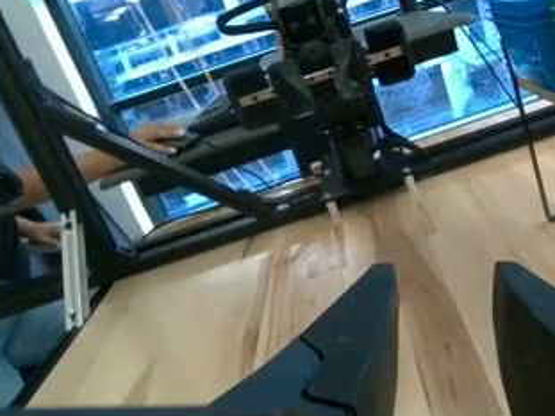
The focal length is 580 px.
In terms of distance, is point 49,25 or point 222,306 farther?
point 49,25

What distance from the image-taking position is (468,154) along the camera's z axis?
0.74 metres

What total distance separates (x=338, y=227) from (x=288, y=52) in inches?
8.73

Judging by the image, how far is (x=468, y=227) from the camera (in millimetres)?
574

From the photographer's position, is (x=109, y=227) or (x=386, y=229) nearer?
(x=386, y=229)

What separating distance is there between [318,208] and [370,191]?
0.07m

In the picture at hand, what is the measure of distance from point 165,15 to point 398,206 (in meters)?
2.69

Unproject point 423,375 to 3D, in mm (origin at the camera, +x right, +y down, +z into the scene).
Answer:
(102, 118, 396)

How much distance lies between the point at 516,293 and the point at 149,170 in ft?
2.46

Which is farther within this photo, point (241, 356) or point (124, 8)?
point (124, 8)

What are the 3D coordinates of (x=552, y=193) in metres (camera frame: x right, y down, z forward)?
(0.288, -0.014, 0.566)

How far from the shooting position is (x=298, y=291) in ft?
1.92

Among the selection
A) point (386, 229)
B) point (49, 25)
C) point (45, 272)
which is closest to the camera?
point (386, 229)

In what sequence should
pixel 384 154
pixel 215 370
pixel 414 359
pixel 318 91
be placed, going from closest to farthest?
pixel 414 359
pixel 215 370
pixel 318 91
pixel 384 154

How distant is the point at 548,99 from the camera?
0.40 meters

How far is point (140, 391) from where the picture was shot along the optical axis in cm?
53.0

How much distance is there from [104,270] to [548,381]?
786 mm

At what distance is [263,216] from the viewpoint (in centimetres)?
78.5

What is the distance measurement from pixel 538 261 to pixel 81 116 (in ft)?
1.92

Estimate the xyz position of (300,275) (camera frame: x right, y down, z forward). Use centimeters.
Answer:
(2.7, 7.1, 61.9)

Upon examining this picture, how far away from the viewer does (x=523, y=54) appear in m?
0.41

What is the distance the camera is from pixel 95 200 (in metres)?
0.81

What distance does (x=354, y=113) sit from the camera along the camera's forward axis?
2.407 ft
